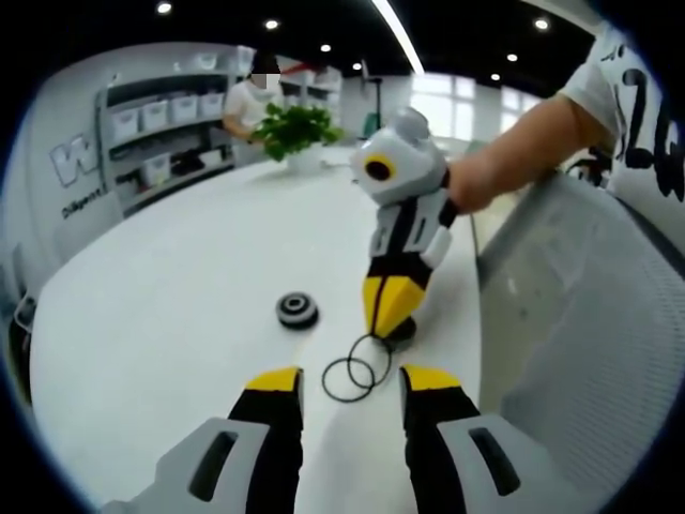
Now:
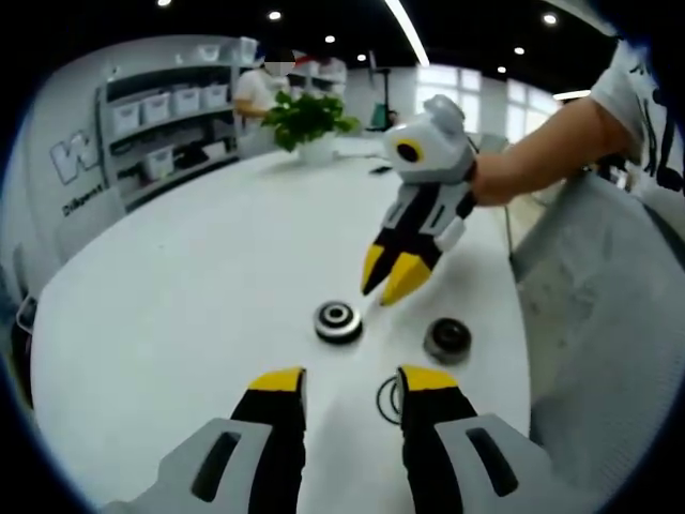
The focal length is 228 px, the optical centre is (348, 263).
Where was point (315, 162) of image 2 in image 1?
[303, 171]
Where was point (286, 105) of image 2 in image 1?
[276, 116]
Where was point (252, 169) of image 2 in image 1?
[244, 178]
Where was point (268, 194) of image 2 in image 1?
[255, 202]
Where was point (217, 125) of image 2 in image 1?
[214, 133]
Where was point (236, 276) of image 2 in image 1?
[219, 274]
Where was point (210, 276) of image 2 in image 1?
[197, 274]
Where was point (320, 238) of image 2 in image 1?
[295, 241]
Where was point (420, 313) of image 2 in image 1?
hidden
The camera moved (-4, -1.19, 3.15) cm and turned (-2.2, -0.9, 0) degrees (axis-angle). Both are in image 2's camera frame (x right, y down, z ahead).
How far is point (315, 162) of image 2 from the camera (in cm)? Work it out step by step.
Same point in image 1: (303, 171)
Lens distortion: too large to triangulate
Estimated depth ≈ 79.1 cm
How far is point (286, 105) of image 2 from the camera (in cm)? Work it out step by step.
Same point in image 1: (276, 116)
Lens distortion: too large to triangulate
Estimated depth ≈ 68.4 cm
